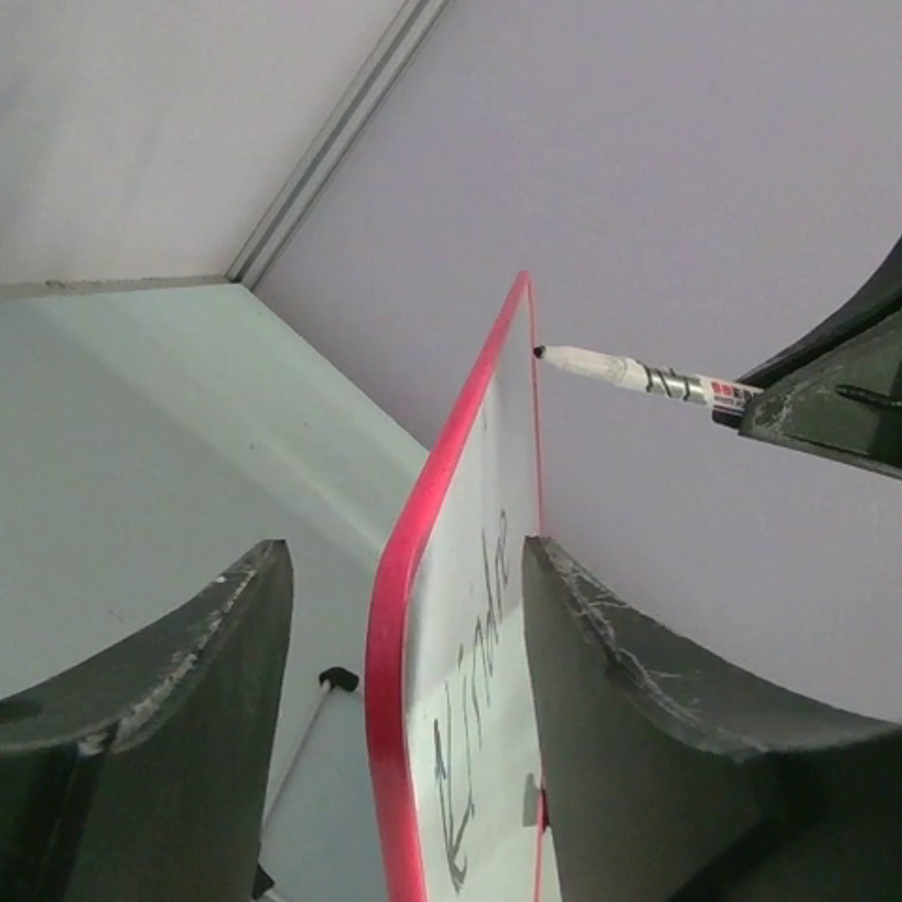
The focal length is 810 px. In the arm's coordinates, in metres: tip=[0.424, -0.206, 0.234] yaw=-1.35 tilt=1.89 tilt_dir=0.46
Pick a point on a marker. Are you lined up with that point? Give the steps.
Marker: pixel (726, 395)
Going straight down, the gripper lands at: (404, 555)
Gap right in the picture ≈ 0.102 m
Gap up in the picture ≈ 0.131 m
Picture right, in the arm's axes = (cos(yaw), sin(yaw)) = (cos(-1.35), sin(-1.35)) = (0.219, -0.976)
Picture up, in the arm's axes = (-sin(yaw), cos(yaw)) = (0.976, 0.219)
Move = gap right * picture right + gap up * picture up = 0.102 * (0.219, -0.976) + 0.131 * (0.976, 0.219) = (0.150, -0.071) m
Goal = tip + move = (0.424, -0.206) + (0.150, -0.071) = (0.574, -0.277) m
Distance to move = sqrt(0.150^2 + (-0.071)^2) = 0.166 m
Lined up (within 0.02 m)? 0.166 >= 0.02, so no
